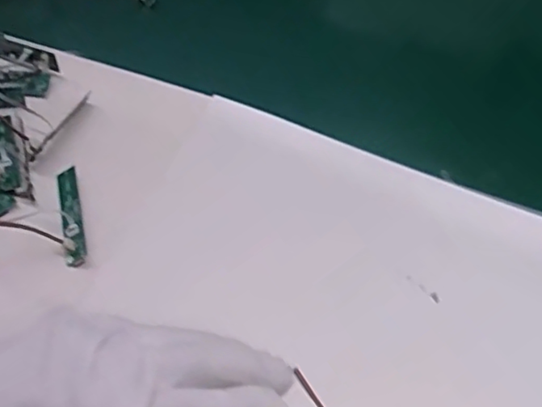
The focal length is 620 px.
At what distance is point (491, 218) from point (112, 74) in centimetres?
31.4

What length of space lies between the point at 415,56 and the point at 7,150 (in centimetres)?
144.3

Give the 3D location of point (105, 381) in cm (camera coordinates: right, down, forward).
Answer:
(-5.7, 6.1, 20.5)

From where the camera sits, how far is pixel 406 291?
42.4cm

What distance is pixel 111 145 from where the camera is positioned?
18.59 inches

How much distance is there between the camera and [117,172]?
0.46 metres

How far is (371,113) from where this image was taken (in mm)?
1843

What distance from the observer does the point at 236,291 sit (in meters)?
0.43

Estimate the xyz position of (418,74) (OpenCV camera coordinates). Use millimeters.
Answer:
(385, -345, 1770)

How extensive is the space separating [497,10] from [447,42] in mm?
180

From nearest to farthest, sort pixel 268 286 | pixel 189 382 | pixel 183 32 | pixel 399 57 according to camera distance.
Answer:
1. pixel 189 382
2. pixel 268 286
3. pixel 183 32
4. pixel 399 57

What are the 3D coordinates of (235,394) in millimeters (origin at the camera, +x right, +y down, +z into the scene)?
(-14, 72, 231)

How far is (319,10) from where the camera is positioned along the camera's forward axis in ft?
5.47

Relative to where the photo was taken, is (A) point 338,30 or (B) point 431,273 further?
(A) point 338,30

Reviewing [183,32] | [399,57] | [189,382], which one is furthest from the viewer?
[399,57]

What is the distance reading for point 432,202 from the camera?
461 millimetres

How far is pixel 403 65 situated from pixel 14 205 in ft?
4.92

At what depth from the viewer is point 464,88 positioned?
1.74 metres

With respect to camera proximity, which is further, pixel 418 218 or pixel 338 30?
pixel 338 30

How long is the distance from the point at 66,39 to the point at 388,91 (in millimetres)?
1261

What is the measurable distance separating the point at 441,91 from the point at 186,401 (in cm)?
168.7

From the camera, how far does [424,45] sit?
1.71m

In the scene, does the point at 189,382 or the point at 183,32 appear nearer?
the point at 189,382
